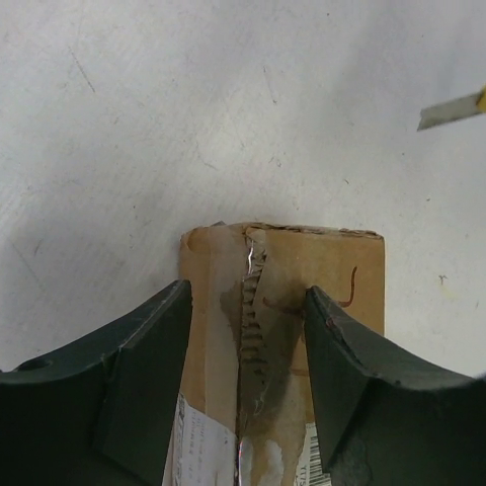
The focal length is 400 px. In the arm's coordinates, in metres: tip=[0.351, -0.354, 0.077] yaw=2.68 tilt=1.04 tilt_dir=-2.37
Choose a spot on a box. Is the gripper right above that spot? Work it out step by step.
Box: at (244, 425)
Going straight down, the gripper lands at: (245, 293)
Offset right in the picture ≈ -0.003 m
Offset up in the picture ≈ -0.046 m
Picture right, in the arm's axes = (cos(yaw), sin(yaw)) = (cos(2.68), sin(2.68)) = (-0.895, 0.445)
Picture up, in the arm's axes = (-sin(yaw), cos(yaw)) = (-0.445, -0.895)
Move = offset right * picture right + offset up * picture up = -0.003 * (-0.895, 0.445) + (-0.046) * (-0.445, -0.895) = (0.023, 0.040) m
Target = tip + move = (0.351, -0.354) + (0.023, 0.040) = (0.374, -0.314) m
Length of the move = sqrt(0.023^2 + 0.040^2) = 0.046 m
Lined up (within 0.02 m)? 0.046 >= 0.02, so no
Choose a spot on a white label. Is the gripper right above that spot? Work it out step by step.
White label: at (309, 456)
Going straight down, the gripper lands at: (245, 293)
Offset right in the picture ≈ 0.026 m
Offset up in the picture ≈ -0.063 m
Picture right, in the arm's axes = (cos(yaw), sin(yaw)) = (cos(2.68), sin(2.68)) = (-0.895, 0.445)
Picture up, in the arm's axes = (-sin(yaw), cos(yaw)) = (-0.445, -0.895)
Move = offset right * picture right + offset up * picture up = 0.026 * (-0.895, 0.445) + (-0.063) * (-0.445, -0.895) = (0.005, 0.068) m
Target = tip + move = (0.351, -0.354) + (0.005, 0.068) = (0.356, -0.286) m
Length of the move = sqrt(0.005^2 + 0.068^2) = 0.068 m
Lined up (within 0.02 m)? 0.068 >= 0.02, so no
